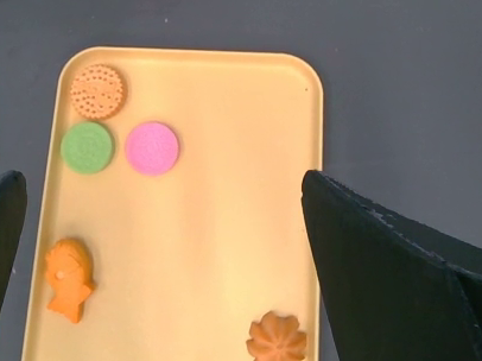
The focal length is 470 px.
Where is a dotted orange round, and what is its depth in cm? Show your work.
Location: (97, 92)
Edge pixels: (69, 91), (126, 91)
Span in pixels = 126 - 69 = 57 px
Real span ≈ 5.0 cm
Distance from the camera = focal length · real span / span in pixels = 470 · 5.0 / 57 = 41.2 cm
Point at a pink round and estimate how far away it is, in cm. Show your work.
Location: (152, 147)
Edge pixels: (133, 129), (171, 167)
Span in pixels = √((171 - 133)² + (167 - 129)²) = 54 px
Real span ≈ 4.6 cm
Distance from the camera = focal length · real span / span in pixels = 470 · 4.6 / 54 = 40.0 cm
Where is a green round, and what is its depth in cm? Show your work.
Location: (87, 147)
Edge pixels: (61, 147), (115, 147)
Span in pixels = 115 - 61 = 54 px
Real span ≈ 4.7 cm
Distance from the camera = focal length · real span / span in pixels = 470 · 4.7 / 54 = 40.9 cm
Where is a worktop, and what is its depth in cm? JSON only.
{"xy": [412, 7], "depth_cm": 39.3}
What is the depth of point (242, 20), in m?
0.41
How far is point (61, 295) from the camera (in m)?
0.36
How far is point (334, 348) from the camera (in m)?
0.34
